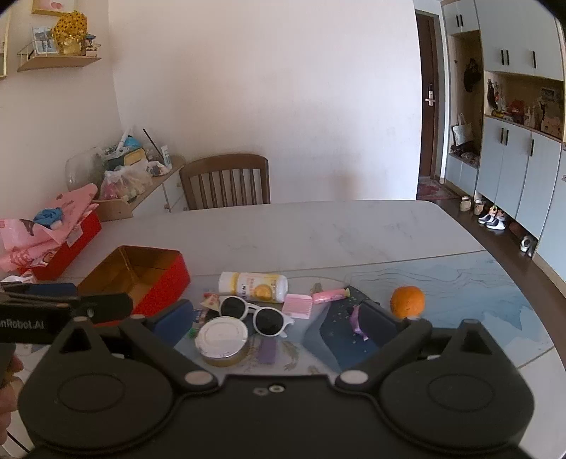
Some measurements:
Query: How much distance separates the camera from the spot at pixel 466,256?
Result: 17.8 inches.
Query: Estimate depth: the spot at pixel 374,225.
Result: 23.3 inches.
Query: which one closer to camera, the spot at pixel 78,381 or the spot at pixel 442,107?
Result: The spot at pixel 78,381.
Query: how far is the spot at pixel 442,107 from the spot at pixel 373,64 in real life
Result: 79.7 inches.
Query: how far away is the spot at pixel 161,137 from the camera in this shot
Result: 47.9 inches.
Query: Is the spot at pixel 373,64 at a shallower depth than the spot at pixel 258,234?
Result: No.
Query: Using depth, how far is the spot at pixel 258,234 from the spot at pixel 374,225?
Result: 10.8 inches.
